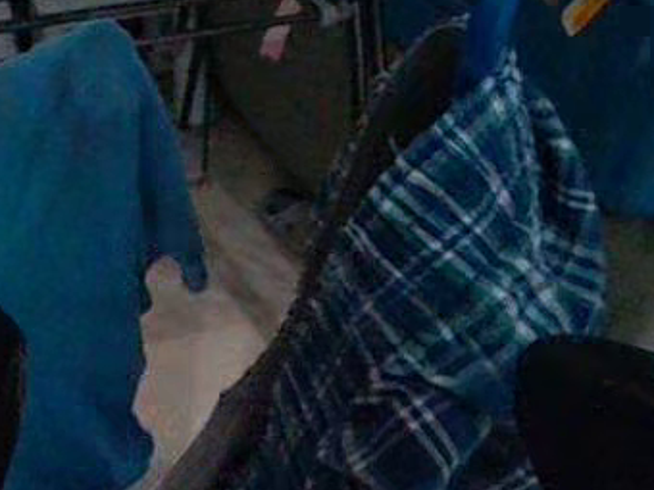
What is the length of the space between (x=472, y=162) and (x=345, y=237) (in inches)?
1.28

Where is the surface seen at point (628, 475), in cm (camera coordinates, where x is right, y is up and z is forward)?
(3.0, -2.3, 8.0)

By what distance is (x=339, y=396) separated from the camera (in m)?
0.18

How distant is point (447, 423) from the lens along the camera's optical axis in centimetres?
16.3

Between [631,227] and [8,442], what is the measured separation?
0.72m

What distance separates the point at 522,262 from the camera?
0.17 metres

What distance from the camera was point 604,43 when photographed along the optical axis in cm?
68.7

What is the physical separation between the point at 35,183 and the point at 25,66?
0.143ft

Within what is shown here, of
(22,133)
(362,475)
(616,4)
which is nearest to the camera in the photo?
(362,475)

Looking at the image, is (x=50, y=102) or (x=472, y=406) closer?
(x=472, y=406)

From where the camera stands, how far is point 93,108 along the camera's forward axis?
0.987 ft

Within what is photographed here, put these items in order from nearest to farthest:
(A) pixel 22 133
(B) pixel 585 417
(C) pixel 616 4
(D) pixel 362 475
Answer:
1. (B) pixel 585 417
2. (D) pixel 362 475
3. (A) pixel 22 133
4. (C) pixel 616 4

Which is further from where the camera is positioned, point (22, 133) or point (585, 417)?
point (22, 133)

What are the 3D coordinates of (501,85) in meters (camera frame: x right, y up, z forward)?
(0.035, 0.033, 0.170)

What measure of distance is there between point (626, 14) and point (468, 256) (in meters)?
0.57

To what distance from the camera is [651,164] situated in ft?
2.27

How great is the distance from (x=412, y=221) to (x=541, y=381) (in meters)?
0.08

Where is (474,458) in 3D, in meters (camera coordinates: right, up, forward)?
(0.031, -0.045, 0.166)

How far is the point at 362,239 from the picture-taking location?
0.587ft

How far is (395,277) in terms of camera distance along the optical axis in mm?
174

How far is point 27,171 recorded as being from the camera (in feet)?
0.93

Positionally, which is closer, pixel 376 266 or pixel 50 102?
pixel 376 266
